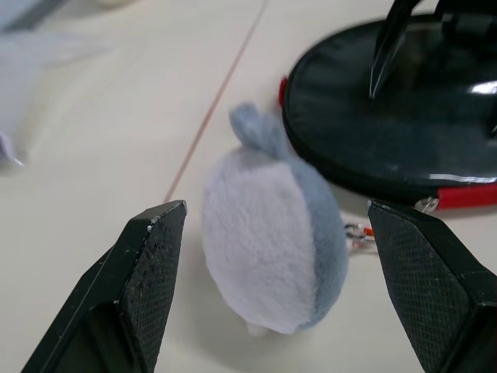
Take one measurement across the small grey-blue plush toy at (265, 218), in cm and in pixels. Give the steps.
Actual span ≈ 5.7 cm
Endpoints: (203, 241), (332, 195)
Apparent span = √((332 − 203)² + (241 − 195)²) = 137 px
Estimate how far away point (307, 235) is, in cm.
11.1
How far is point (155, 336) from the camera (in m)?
0.07
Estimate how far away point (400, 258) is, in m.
0.08
